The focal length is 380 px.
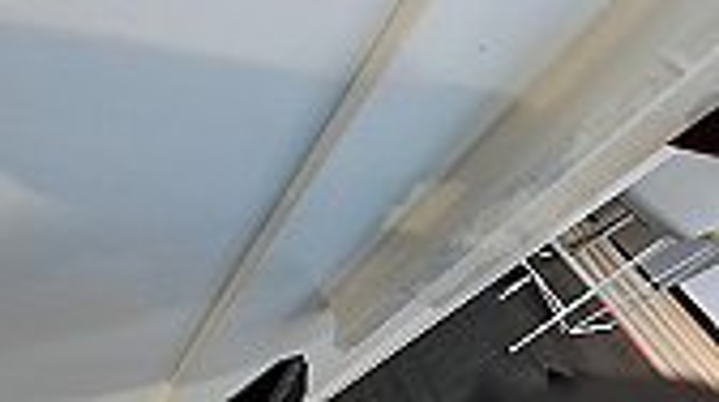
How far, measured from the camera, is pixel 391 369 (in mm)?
1319

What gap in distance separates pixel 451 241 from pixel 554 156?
0.158ft

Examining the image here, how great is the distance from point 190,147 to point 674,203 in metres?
1.566

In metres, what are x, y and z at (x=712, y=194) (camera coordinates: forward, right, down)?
(1.153, 1.085, -0.052)

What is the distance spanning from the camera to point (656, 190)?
4.145ft

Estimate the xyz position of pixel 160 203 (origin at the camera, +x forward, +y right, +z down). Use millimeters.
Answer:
(93, -47, -2)

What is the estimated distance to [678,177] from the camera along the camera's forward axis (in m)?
1.216

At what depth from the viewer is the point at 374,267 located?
184 mm

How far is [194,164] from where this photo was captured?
8.7 centimetres

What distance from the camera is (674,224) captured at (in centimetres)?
123.1

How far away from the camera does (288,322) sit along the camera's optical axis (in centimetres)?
23.6

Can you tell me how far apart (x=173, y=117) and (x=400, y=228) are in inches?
4.54

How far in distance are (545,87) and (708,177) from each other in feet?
4.760

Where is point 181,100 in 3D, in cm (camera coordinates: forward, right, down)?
(7.2, -3.2, -2.1)

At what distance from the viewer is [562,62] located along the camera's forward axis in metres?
0.119

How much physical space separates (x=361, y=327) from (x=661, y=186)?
58.17 inches

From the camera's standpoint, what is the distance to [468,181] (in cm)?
14.6
